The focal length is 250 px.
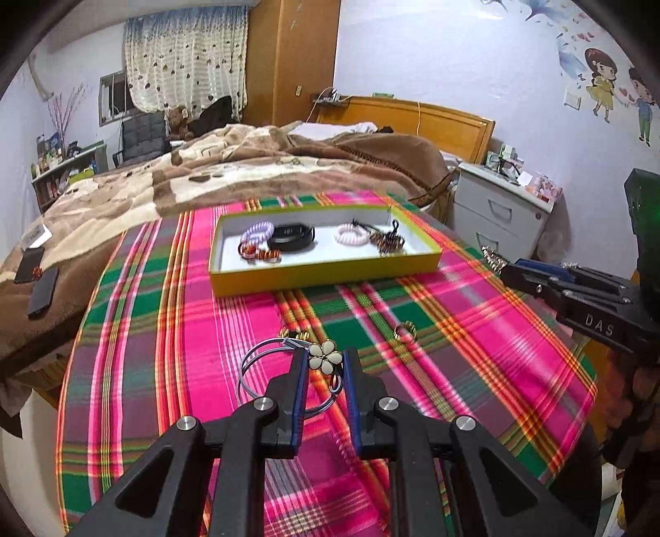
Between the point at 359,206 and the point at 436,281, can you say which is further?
the point at 359,206

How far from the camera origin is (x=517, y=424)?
6.03 inches

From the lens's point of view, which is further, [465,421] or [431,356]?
[431,356]

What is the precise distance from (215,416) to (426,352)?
0.189 meters

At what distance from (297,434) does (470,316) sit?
26.3 cm

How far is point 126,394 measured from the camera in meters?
0.150

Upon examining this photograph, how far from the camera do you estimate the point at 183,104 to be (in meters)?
1.670

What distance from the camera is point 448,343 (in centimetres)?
22.8

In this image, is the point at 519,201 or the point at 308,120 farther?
the point at 308,120

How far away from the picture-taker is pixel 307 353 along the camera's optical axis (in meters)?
0.113

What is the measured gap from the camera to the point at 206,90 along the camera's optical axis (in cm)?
172.6

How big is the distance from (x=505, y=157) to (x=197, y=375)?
1.439 metres

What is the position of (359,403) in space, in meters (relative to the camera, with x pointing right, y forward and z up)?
(0.010, 0.076, -0.037)

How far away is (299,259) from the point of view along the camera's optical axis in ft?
1.032

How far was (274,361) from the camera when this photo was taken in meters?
0.201

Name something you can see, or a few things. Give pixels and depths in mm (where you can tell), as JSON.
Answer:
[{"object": "plaid cloth", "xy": [173, 330], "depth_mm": 211}, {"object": "flower bangle", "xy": [264, 363]}]

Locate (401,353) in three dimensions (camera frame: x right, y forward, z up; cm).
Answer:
(6.7, 21.8, -5.8)

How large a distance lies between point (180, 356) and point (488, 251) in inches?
10.98
